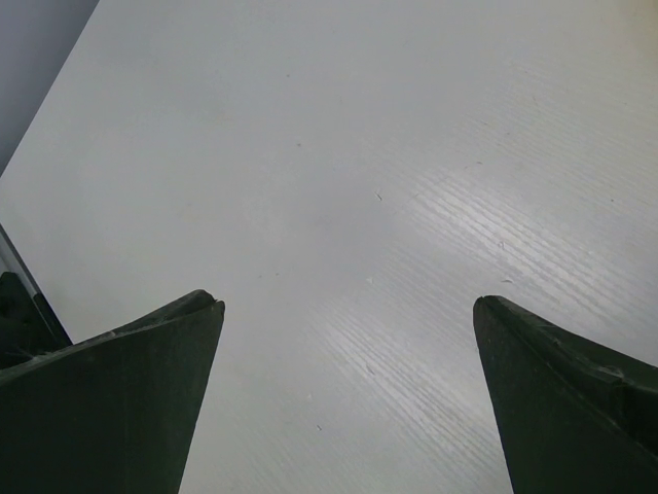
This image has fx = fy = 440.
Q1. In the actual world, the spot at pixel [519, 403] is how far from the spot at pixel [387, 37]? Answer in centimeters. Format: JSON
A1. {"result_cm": 31.6}

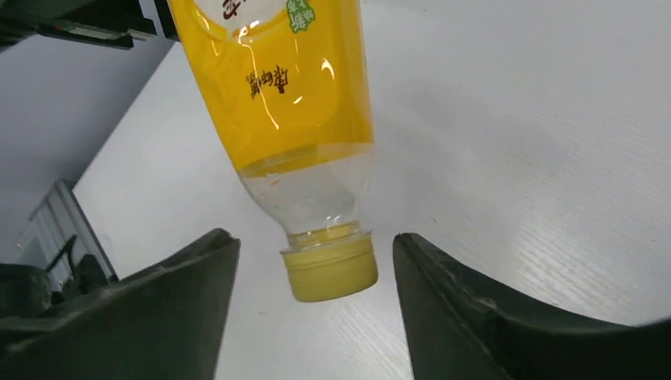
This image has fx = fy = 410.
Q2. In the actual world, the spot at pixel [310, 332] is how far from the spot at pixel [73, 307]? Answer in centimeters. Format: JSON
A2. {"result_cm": 31.8}

